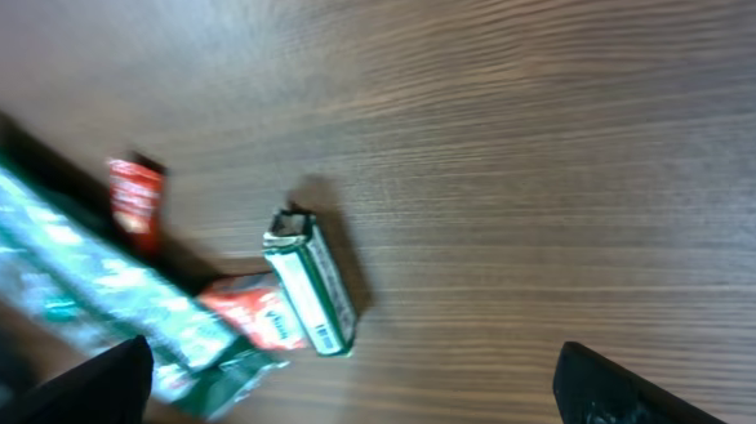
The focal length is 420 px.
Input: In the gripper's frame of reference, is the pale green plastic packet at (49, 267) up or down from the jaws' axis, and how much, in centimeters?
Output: down 10.0
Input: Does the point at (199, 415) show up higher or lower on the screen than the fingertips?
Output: lower
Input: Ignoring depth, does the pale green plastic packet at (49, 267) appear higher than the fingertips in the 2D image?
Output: yes
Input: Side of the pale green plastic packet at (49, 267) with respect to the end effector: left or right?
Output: left
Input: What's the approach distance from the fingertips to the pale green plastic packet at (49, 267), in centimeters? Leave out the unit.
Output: 19.3
